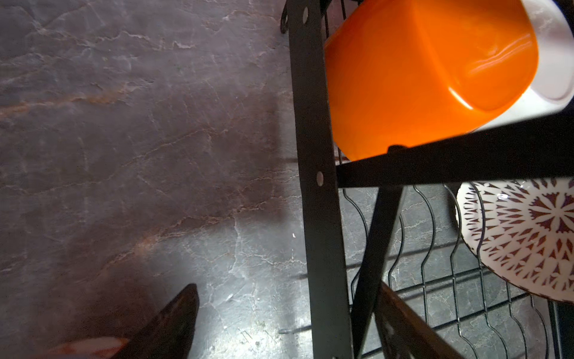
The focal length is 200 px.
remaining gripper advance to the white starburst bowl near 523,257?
0.070 m forward.
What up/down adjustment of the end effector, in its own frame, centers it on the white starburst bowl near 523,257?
0.055 m down.
